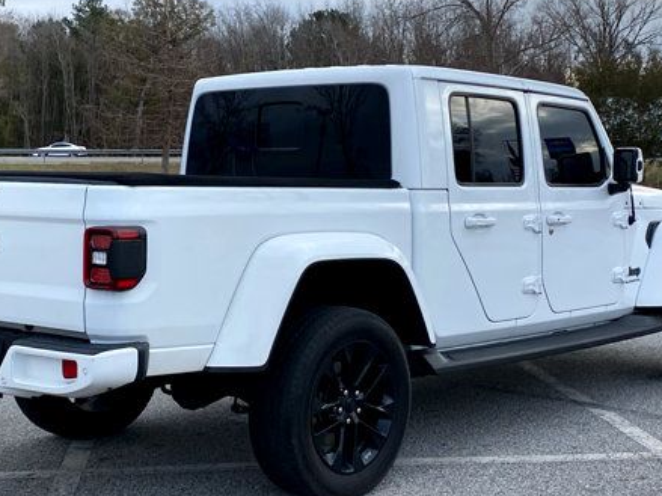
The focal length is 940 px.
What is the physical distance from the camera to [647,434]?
17.2 feet

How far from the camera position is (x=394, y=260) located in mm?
4307

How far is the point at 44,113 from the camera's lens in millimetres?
39316

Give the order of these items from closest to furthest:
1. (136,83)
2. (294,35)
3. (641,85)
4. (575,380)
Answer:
(575,380)
(136,83)
(641,85)
(294,35)

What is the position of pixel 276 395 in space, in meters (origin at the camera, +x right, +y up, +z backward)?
(-0.23, -0.62, -3.94)

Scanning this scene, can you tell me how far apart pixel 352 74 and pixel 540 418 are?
93.8 inches

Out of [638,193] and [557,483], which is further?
[638,193]

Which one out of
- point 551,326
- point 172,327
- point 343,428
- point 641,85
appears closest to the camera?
point 172,327

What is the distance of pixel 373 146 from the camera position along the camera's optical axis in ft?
15.7

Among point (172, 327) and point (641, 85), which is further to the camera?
point (641, 85)

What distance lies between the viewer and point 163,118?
18.4 m

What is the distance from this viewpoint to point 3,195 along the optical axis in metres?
3.76

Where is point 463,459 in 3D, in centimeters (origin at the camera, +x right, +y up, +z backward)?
(69, -110, -489)

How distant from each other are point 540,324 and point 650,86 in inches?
955

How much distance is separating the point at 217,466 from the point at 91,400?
754 mm

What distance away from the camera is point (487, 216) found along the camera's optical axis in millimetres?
4878

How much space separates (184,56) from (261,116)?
1385cm

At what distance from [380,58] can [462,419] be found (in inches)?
890

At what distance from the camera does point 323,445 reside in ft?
13.9

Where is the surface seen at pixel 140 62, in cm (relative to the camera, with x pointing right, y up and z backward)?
(-374, 366, -1836)

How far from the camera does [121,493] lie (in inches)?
172

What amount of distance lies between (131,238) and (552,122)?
3.09 metres

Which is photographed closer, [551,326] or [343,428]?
[343,428]
